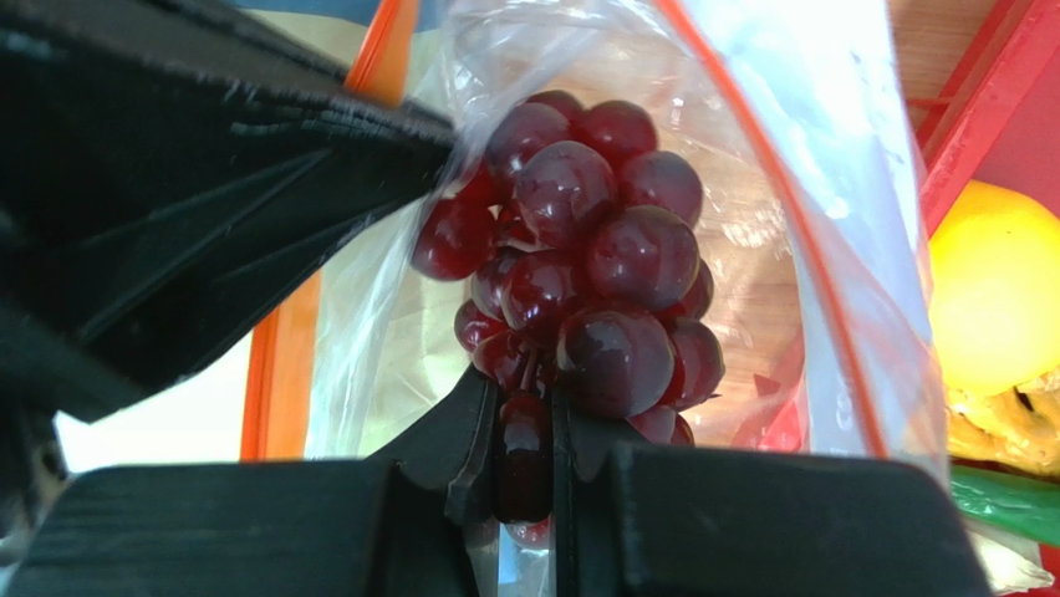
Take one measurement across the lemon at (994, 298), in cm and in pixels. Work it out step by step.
True size ≈ 8.1 cm
Endpoints: (994, 185), (994, 393)
Size in the image = 393 - 185 = 208 px
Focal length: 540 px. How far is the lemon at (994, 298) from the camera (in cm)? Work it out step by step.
Depth = focal length * true size / size in the image = 540 * 8.1 / 208 = 21.0 cm
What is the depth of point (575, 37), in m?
0.136
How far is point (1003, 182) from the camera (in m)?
0.234
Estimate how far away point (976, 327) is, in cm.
19.9
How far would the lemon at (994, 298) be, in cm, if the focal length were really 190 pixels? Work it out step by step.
Depth = focal length * true size / size in the image = 190 * 8.1 / 208 = 7.4 cm
